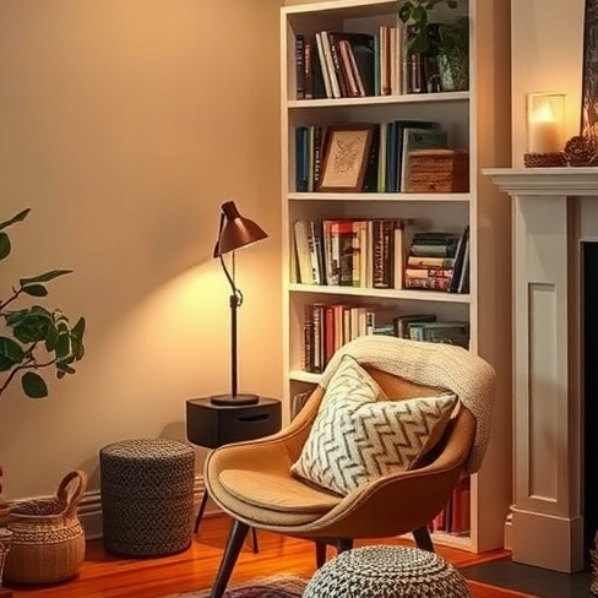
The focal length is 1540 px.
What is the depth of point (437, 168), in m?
5.207
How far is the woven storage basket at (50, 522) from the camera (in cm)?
485.9
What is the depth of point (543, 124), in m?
4.777
